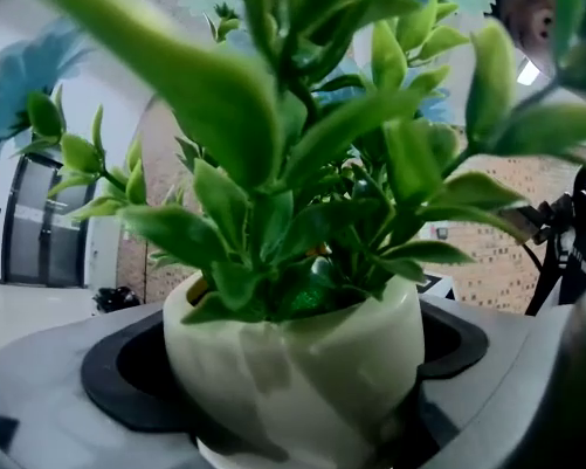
[request] what depth is point [151, 152] at
(Unit: m) Return JSON.
[reply] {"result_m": 2.73}
[request] Depth to point [157, 191], please. (Unit: m) Return JSON.
[reply] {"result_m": 2.44}
[request] Of the two, point [452, 239] and point [145, 99], which one is farther back? Return JSON.
[reply] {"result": "point [145, 99]"}
[request] How far is point [157, 191] from point [161, 115] in m? Return JSON.
[reply] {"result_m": 2.08}
[request] What is the distance between the camera and point [154, 119] in m? Return JSON.
[reply] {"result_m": 2.97}
[request] What's the 3D distance point [145, 99] to point [177, 169] in m? Return JSON.
[reply] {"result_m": 3.84}
[request] Estimate, in the real 3D scene, the distance from point [151, 152] to point [452, 239]. (Unit: m) Return JSON.
[reply] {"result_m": 4.69}
[request] Find out if point [161, 115] is farther than 6 m from the camera
Return JSON.
[reply] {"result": false}
